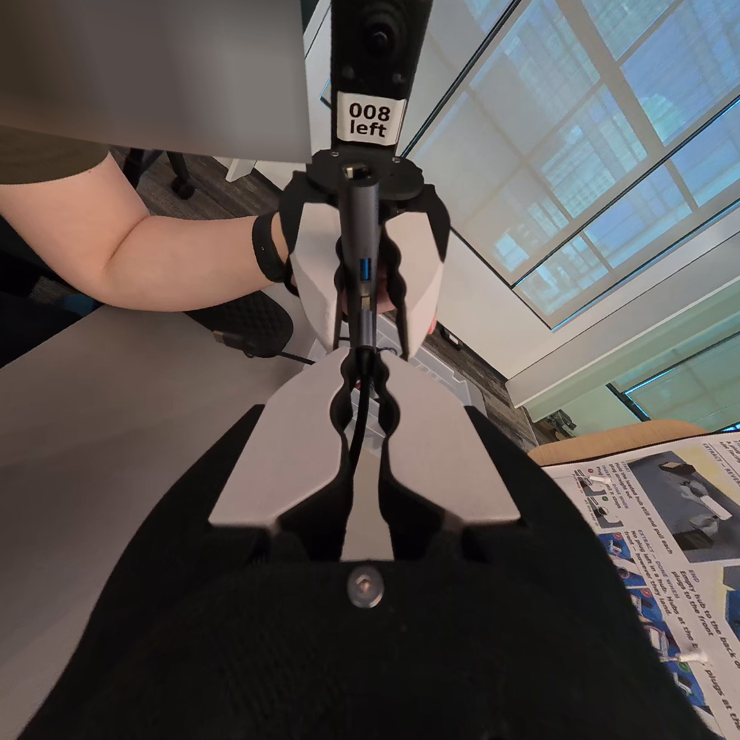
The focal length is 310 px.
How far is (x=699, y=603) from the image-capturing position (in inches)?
12.00

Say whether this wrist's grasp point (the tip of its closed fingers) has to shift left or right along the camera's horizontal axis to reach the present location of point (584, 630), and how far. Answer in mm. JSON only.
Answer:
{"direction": "right", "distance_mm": 33}

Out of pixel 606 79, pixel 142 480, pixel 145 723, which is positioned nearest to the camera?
pixel 145 723

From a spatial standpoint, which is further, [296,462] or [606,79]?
[606,79]

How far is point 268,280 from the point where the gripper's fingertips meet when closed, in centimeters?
22.6

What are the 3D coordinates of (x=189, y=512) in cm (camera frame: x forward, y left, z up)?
(6.6, 3.8, -3.0)

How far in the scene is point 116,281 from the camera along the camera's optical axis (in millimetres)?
315

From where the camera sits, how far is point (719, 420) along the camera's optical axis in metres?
3.945

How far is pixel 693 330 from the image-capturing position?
2.728 meters

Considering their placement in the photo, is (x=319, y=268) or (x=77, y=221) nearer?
(x=319, y=268)

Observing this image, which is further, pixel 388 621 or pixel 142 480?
pixel 142 480

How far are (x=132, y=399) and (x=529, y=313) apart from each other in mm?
3461

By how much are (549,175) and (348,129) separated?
10.045 ft

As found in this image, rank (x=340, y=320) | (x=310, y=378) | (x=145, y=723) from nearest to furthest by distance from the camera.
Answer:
(x=145, y=723)
(x=310, y=378)
(x=340, y=320)

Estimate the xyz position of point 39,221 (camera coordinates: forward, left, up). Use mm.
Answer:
(270, 287, 129)

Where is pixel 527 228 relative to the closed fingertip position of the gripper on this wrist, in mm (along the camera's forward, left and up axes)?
(2589, -1388, 1241)

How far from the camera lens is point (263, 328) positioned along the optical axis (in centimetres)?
46.5

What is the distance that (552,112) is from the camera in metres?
2.250

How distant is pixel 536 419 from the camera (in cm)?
354.1

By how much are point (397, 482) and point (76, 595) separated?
0.284 m

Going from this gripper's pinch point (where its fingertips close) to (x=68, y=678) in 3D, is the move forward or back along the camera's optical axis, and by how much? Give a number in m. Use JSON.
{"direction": "back", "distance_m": 0.101}

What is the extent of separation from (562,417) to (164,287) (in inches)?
170.89

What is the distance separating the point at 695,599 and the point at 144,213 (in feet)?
2.250

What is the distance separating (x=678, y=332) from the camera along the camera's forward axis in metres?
2.805

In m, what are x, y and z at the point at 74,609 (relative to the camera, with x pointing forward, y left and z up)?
(0.210, 0.200, -0.162)

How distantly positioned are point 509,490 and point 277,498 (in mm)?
52

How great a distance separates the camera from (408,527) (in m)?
0.072
